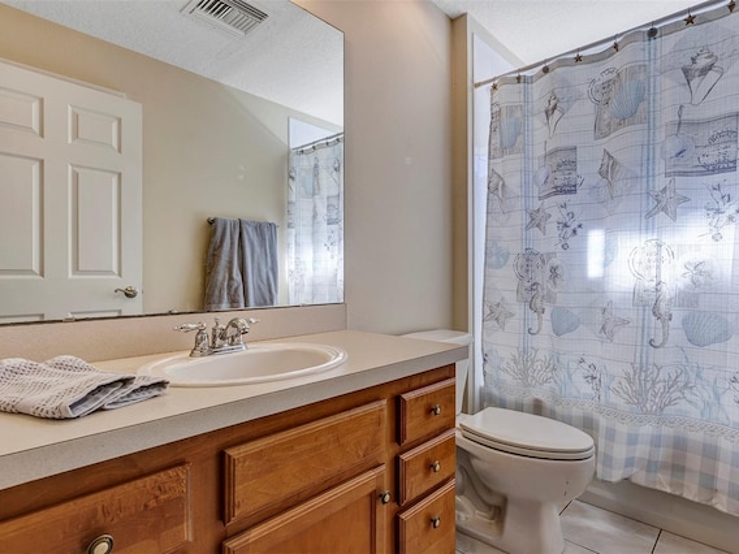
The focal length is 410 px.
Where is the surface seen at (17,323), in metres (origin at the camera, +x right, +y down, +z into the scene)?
(-0.77, 0.10, 0.92)

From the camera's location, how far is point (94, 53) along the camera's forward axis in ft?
3.39

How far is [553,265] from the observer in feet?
6.04

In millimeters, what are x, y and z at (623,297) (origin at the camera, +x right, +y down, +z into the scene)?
(1069, 84, 1660)

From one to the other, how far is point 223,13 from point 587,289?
68.0 inches

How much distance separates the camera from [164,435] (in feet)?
2.00

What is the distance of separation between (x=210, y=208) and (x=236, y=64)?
1.57ft

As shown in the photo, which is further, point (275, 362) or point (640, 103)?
point (640, 103)

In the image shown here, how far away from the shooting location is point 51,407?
1.96 feet

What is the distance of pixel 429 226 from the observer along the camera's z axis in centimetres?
202

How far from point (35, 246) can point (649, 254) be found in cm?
200

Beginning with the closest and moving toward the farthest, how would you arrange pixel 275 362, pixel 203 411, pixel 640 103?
pixel 203 411 < pixel 275 362 < pixel 640 103

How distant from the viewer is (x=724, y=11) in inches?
56.9

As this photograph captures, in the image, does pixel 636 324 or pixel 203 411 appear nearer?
pixel 203 411

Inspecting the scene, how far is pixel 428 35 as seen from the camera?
2001 millimetres

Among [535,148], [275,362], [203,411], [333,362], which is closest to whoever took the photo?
[203,411]

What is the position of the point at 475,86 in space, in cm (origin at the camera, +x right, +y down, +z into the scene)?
(57, -102, 214)

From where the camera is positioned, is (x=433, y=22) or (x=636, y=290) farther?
(x=433, y=22)

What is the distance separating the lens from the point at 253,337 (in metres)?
1.29

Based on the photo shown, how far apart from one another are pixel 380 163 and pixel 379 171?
37 millimetres

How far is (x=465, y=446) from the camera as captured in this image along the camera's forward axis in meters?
1.58

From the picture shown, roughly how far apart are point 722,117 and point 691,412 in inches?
44.0

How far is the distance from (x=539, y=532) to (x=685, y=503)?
672 mm
